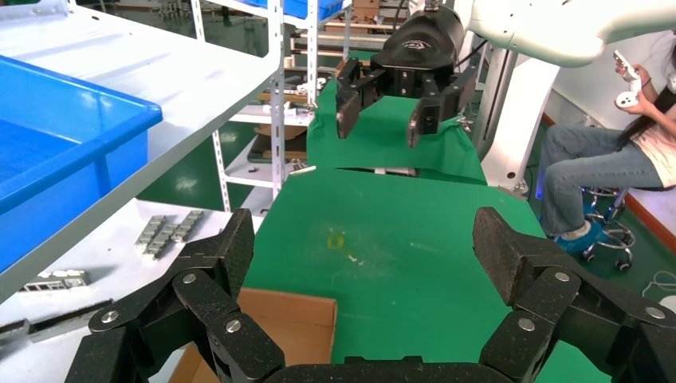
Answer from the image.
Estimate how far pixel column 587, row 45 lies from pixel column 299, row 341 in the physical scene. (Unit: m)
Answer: 0.603
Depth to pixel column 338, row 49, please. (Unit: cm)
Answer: 258.9
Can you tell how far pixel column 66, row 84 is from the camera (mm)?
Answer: 346
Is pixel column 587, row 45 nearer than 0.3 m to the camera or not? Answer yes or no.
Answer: No.
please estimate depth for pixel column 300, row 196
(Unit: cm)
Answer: 82.5
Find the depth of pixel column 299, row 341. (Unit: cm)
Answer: 50.5
